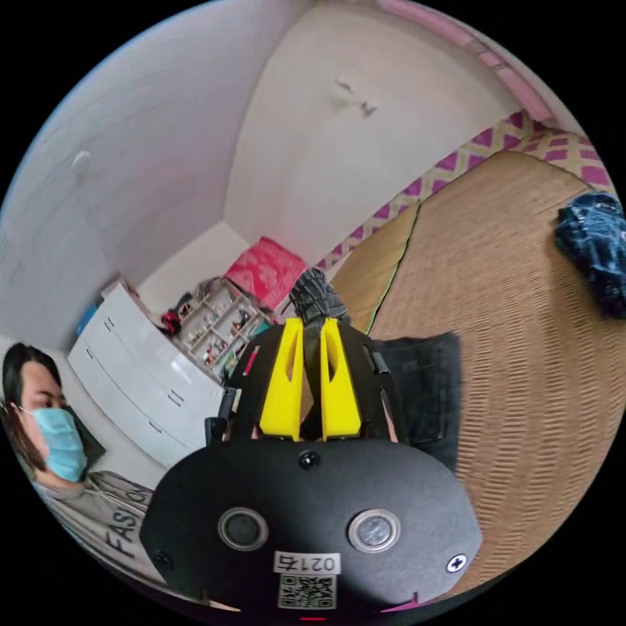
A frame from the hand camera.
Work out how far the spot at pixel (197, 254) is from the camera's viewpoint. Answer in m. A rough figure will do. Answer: About 2.70 m.
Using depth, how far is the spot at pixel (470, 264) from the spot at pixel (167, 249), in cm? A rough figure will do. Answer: Somewhere around 372 cm.
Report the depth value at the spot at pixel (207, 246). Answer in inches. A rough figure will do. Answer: 110 in.
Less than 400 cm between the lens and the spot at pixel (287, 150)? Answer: yes
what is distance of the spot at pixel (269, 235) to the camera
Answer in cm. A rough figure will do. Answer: Close to 271 cm.
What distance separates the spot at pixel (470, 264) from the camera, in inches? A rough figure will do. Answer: Estimated at 16 in.
